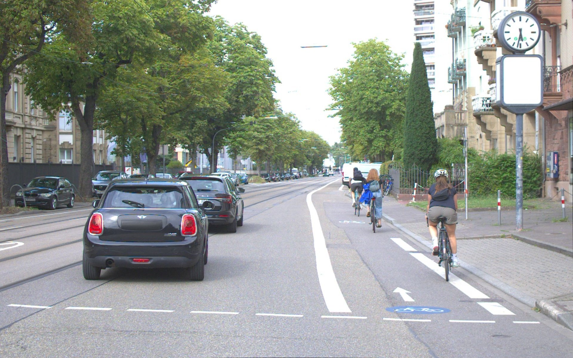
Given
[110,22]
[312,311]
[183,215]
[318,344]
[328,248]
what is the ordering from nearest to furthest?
[318,344], [312,311], [183,215], [328,248], [110,22]

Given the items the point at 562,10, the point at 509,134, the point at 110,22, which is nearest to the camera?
the point at 562,10

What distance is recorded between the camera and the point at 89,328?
32.9 ft

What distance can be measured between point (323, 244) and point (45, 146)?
5772cm

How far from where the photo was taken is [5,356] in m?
8.53

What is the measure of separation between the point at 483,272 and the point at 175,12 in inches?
1457

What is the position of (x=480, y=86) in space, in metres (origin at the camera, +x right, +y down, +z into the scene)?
(12.97, -5.86, 67.81)

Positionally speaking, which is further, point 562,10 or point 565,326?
point 562,10

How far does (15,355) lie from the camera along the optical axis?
8.52m

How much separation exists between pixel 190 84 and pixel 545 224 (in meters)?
44.6

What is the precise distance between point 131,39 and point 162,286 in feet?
114

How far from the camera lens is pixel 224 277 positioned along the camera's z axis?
1484 cm

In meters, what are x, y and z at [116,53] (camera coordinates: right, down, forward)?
(-8.09, -5.83, 49.11)

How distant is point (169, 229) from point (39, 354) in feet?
15.5

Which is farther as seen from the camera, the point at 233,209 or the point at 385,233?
the point at 385,233

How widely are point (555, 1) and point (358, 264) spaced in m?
25.1

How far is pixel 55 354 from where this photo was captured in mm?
8657

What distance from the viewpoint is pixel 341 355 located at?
8746mm

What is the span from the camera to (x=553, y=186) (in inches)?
1694

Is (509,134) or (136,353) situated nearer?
(136,353)

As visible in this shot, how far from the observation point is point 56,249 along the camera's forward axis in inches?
771

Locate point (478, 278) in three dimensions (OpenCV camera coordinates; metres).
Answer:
(2.95, 1.57, 15.61)

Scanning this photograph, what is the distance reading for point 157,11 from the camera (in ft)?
169
